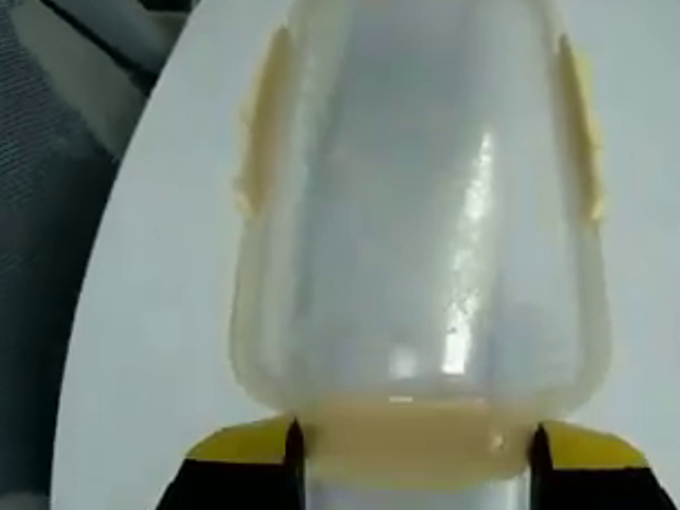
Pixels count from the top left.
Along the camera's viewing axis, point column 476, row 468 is 4.4 in out.
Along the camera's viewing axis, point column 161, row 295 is 10.5 in out.
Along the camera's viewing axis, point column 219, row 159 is 11.6 in out.
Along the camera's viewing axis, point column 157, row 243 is 10.9 in out.
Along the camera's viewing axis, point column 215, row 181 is 11.3 in out.
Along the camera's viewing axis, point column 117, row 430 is 9.5 in out.
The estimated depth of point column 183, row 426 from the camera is 9.4 in.
